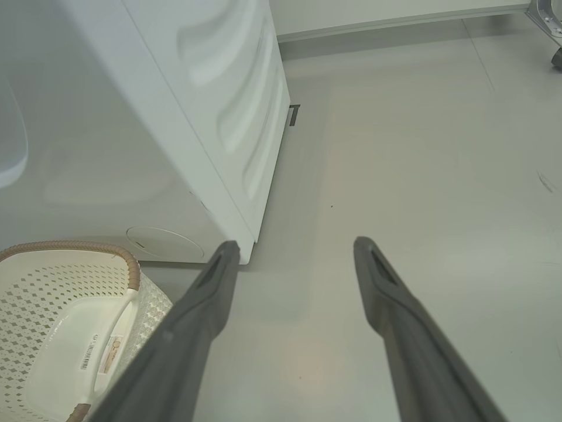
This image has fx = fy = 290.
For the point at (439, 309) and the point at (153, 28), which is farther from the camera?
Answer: It's the point at (439, 309).
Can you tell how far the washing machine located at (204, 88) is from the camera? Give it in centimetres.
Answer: It's 32.5 centimetres away.
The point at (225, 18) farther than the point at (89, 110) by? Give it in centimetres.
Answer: Approximately 12.9 centimetres.
